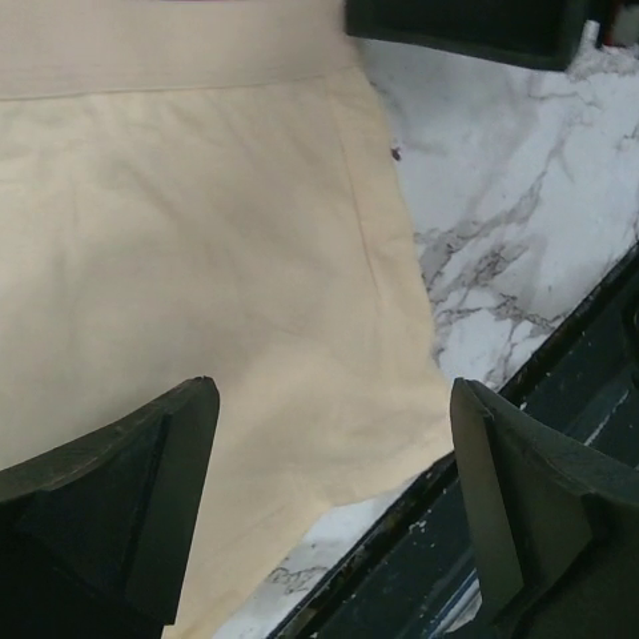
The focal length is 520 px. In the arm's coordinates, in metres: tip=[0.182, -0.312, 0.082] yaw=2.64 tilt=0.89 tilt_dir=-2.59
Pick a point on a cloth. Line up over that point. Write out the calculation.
Cloth: pixel (136, 236)
Where the gripper would land: (248, 353)
Offset right in the picture: about -0.040 m
Offset up in the picture: about 0.045 m
Picture right, in the arm's axes = (cos(yaw), sin(yaw)) = (cos(2.64), sin(2.64)) = (-0.877, 0.481)
Picture up, in the arm's axes = (-sin(yaw), cos(yaw)) = (-0.481, -0.877)
Move = offset right * picture right + offset up * picture up = -0.040 * (-0.877, 0.481) + 0.045 * (-0.481, -0.877) = (0.013, -0.059) m
Goal = tip + move = (0.182, -0.312) + (0.013, -0.059) = (0.195, -0.371) m
Distance to move = sqrt(0.013^2 + (-0.059)^2) = 0.060 m
Lined up to begin with (within 0.02 m)? 0.060 >= 0.02, so no
